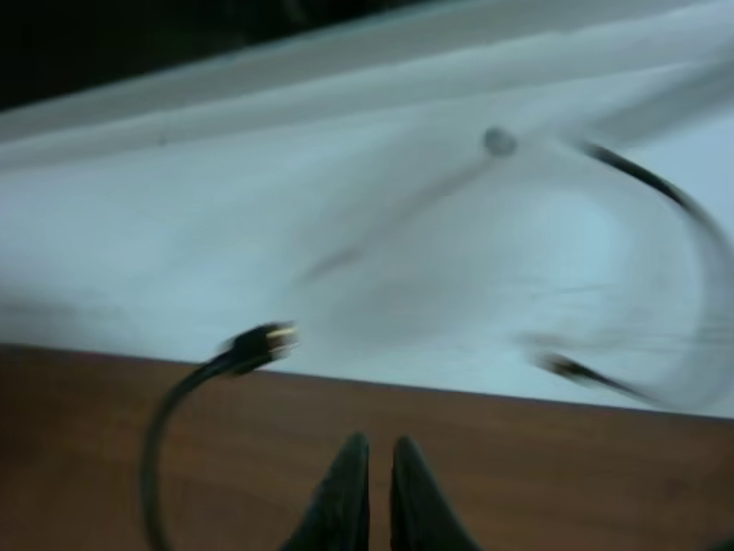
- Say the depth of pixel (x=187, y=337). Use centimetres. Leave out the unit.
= 66.1
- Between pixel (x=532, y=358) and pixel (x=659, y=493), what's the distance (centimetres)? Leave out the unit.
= 15.7
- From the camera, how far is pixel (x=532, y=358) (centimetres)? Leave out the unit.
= 45.7
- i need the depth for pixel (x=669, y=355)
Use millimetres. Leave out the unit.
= 394
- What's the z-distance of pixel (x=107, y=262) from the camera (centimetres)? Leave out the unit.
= 54.9
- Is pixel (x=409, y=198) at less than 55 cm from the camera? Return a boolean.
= True
